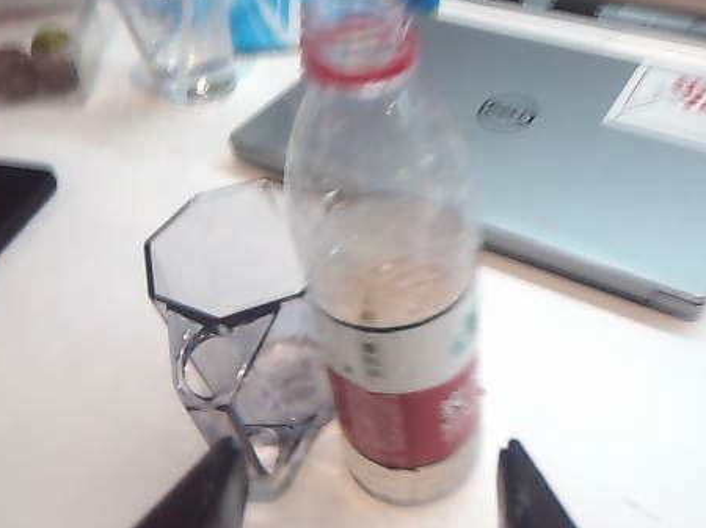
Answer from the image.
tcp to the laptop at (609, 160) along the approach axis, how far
34.0 cm.
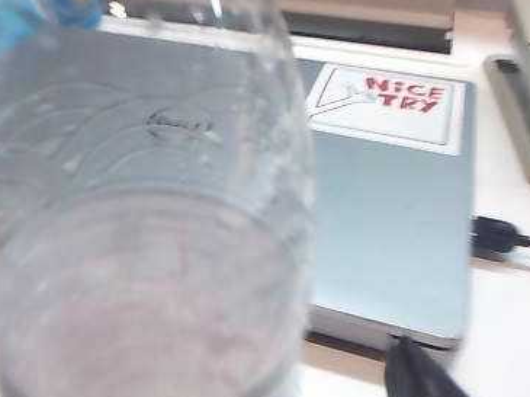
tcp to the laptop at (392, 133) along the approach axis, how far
24.9 cm.
